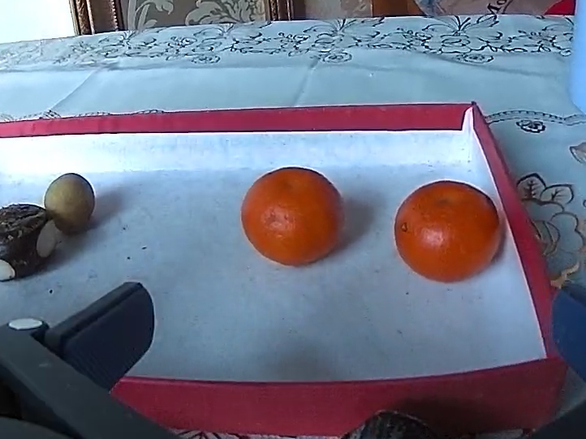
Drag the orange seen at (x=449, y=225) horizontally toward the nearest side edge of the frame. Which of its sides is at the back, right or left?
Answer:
left
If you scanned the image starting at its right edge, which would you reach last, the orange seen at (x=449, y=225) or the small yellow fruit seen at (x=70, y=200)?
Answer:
the small yellow fruit
